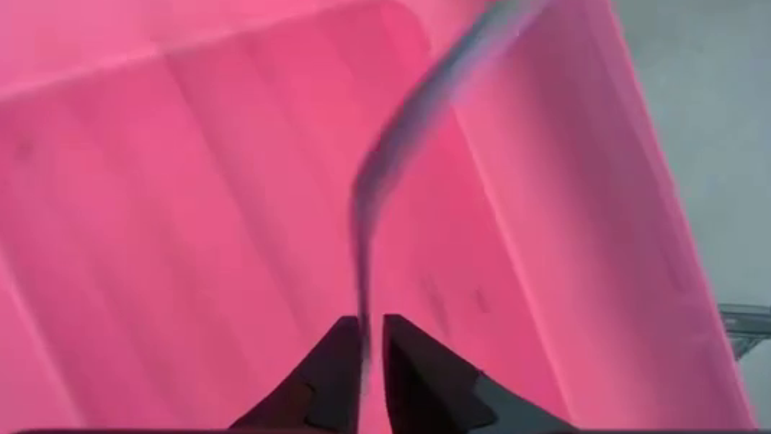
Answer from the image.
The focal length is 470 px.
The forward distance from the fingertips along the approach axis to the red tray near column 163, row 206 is 5.3 cm.
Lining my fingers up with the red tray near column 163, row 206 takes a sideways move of 6.6 cm left.
